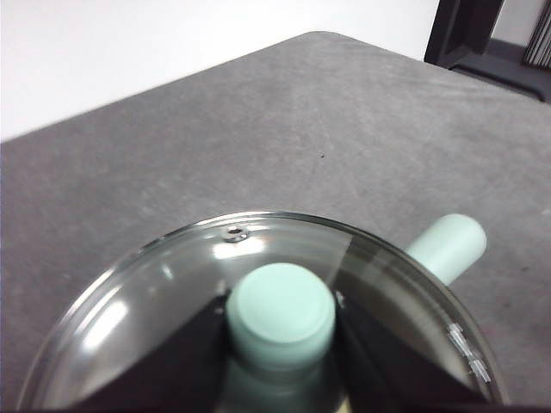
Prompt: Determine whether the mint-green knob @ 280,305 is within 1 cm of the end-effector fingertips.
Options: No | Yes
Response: No

